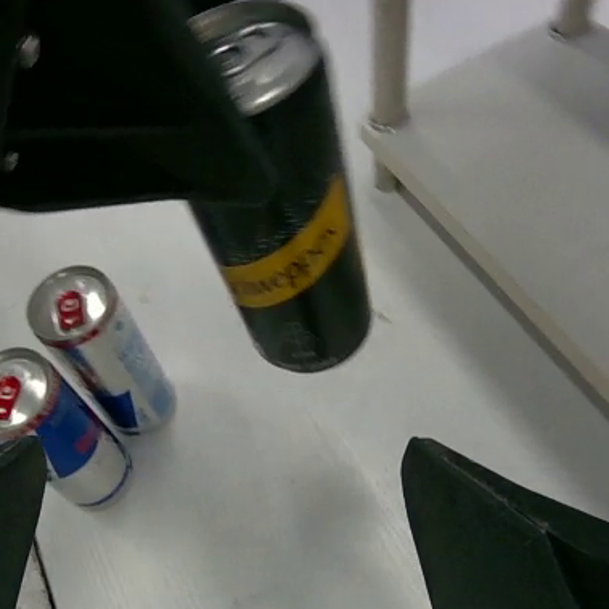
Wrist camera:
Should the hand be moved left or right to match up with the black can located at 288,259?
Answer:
right
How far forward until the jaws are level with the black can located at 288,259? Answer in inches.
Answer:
3.2 in
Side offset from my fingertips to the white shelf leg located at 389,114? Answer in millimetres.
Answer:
right by 119 mm
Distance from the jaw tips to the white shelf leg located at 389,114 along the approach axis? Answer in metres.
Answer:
0.349 m
